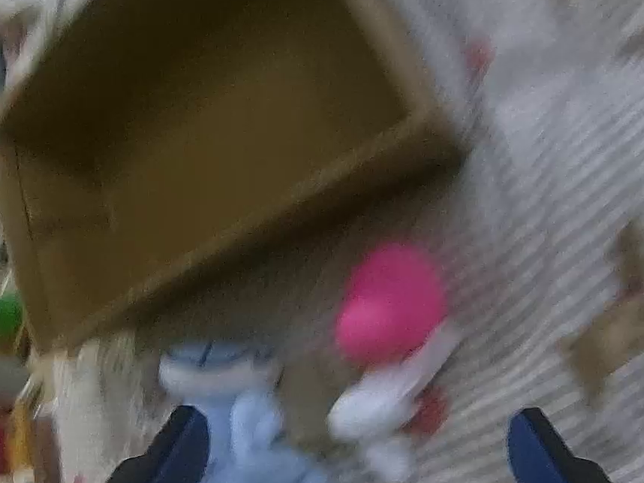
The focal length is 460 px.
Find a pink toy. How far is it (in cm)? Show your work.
Pixel: (394, 303)
Opposite edges: (347, 356), (429, 258)
Span in the image = sqrt((429 - 347)^2 + (356 - 258)^2) = 128 px
Real span: about 5.2 cm
Distance from the camera = focal length * real span / span in the image = 460 * 5.2 / 128 = 18.7 cm
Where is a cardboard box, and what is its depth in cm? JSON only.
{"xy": [240, 86], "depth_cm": 27.5}
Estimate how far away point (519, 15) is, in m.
0.206
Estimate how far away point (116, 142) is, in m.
0.330
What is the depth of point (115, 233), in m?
0.341
